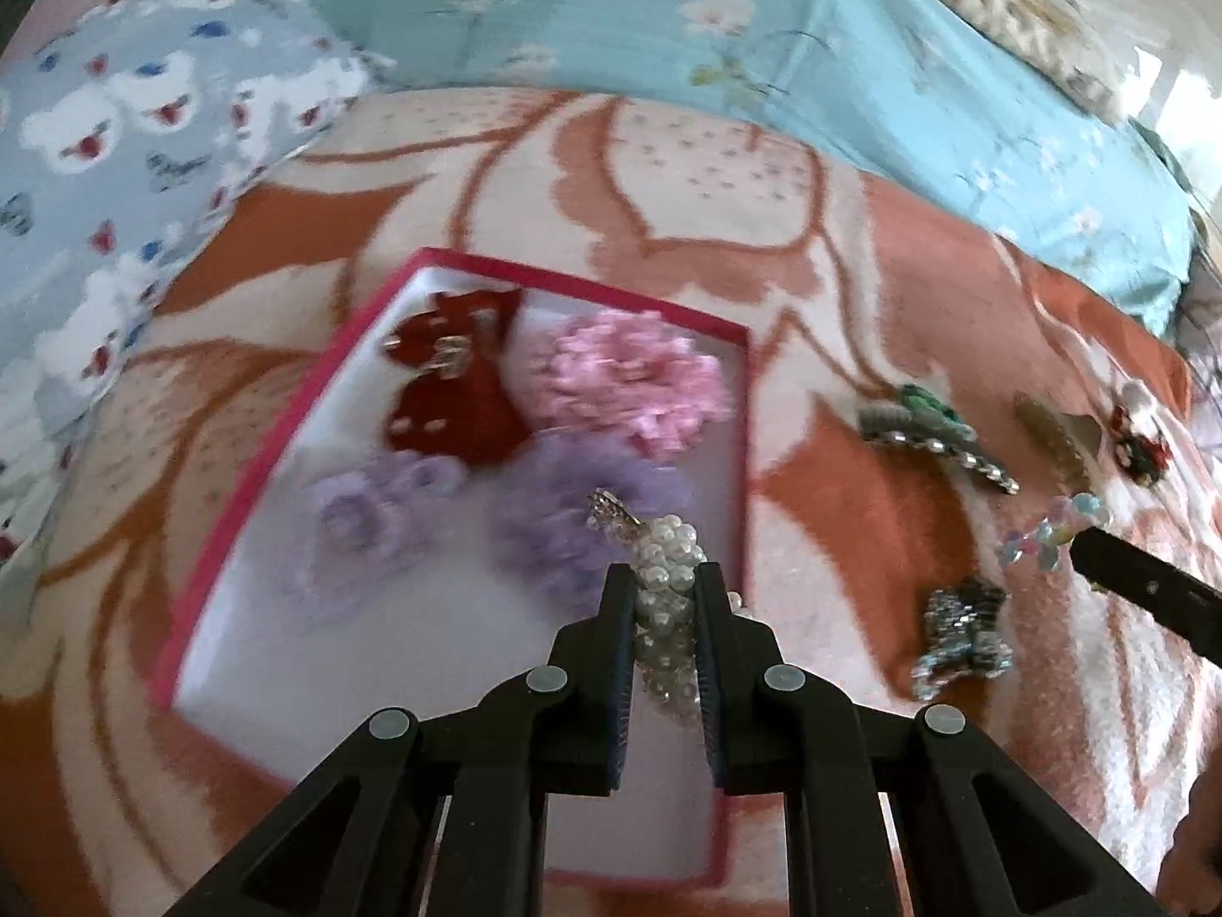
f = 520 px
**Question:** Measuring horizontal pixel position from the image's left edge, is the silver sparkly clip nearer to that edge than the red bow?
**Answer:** No

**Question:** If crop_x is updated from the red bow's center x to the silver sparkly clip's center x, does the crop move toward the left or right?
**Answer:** Right

